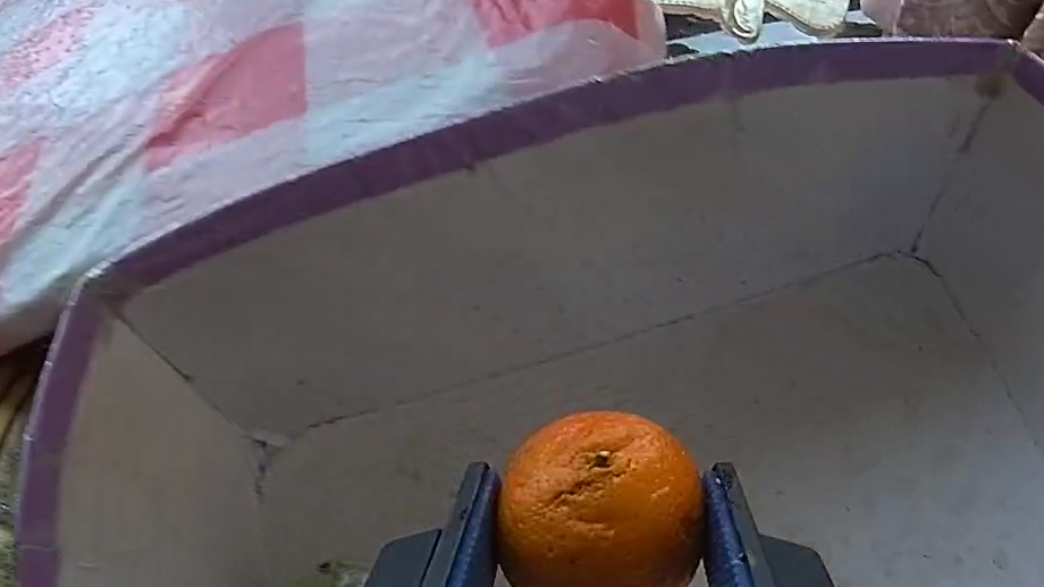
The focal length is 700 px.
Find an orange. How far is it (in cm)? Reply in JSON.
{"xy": [598, 516], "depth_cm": 10.2}
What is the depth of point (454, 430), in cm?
24.9
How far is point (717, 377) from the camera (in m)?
0.26
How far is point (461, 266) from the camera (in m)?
0.21
